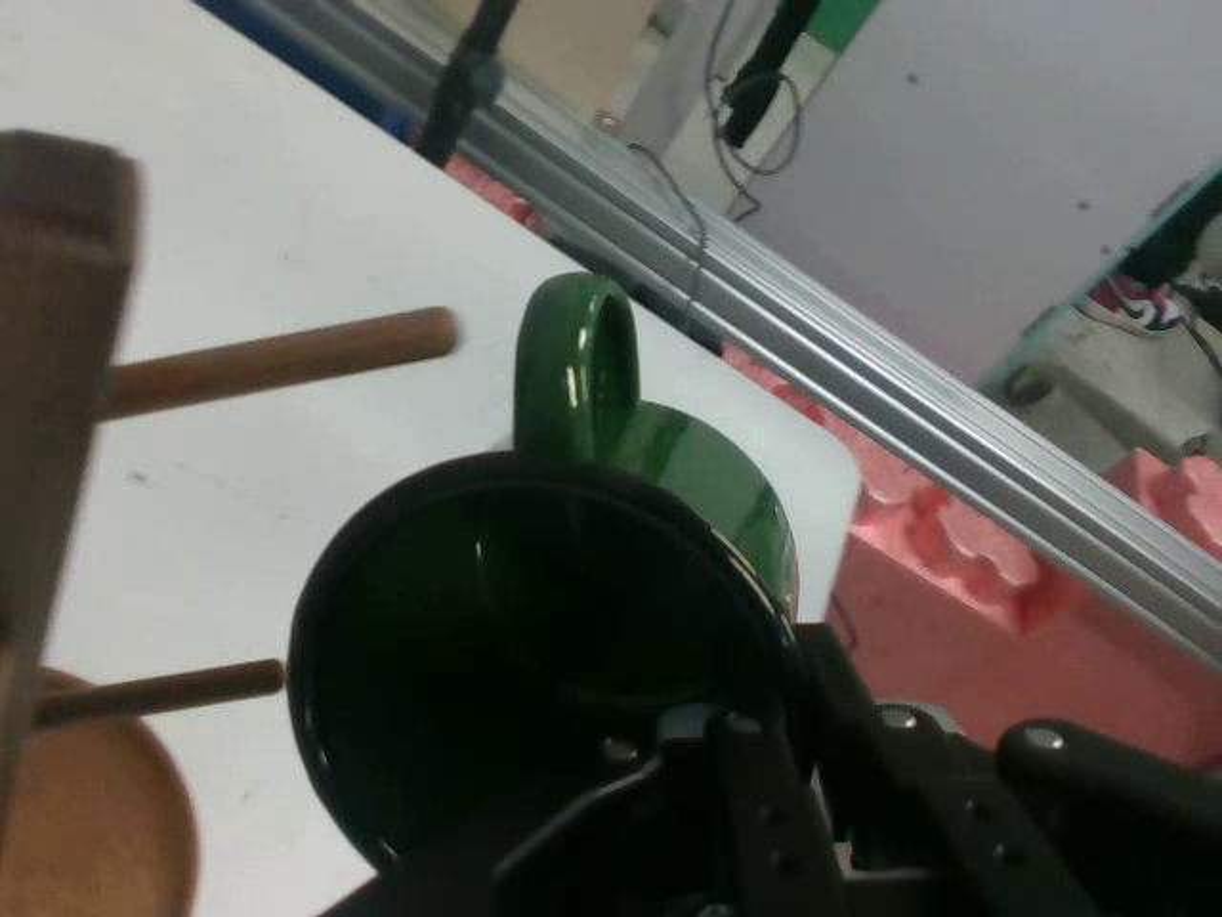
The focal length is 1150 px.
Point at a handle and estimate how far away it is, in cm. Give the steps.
Position in the image: (333, 352)
Opposite edges: (107, 394), (454, 329)
Size in the image = √((454 − 107)² + (394 − 329)²) = 353 px
Real size ≈ 5.9 cm
Depth = focal length × real size ÷ size in the image = 1150 × 5.9 ÷ 353 = 19.2 cm
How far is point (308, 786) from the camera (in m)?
0.469
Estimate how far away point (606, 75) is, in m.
0.935
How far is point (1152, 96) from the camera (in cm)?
95.8
